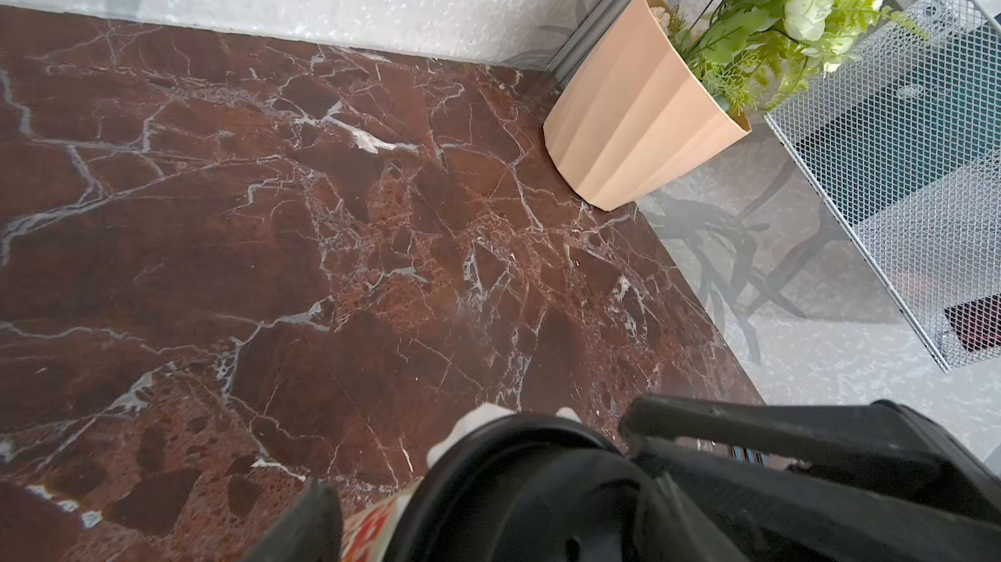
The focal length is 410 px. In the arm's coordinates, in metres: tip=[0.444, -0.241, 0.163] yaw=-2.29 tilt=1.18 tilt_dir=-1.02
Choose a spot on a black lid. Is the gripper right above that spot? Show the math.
Black lid: pixel (539, 517)
Spot straight below the gripper: (489, 504)
Gap right in the image ~ -0.002 m
Gap up in the image ~ -0.005 m
Image right, in the arm's axes = (cos(yaw), sin(yaw)) = (cos(-2.29), sin(-2.29)) = (-0.659, -0.752)
Image up, in the arm's axes = (-sin(yaw), cos(yaw)) = (0.752, -0.659)
Move = gap right * image right + gap up * image up = -0.002 * (-0.659, -0.752) + (-0.005) * (0.752, -0.659) = (-0.002, 0.005) m
Goal = tip + move = (0.444, -0.241) + (-0.002, 0.005) = (0.442, -0.236) m
Length of the move = sqrt((-0.002)**2 + 0.005**2) = 0.005 m
Lined up (within 0.02 m)? 0.005 < 0.02, so yes
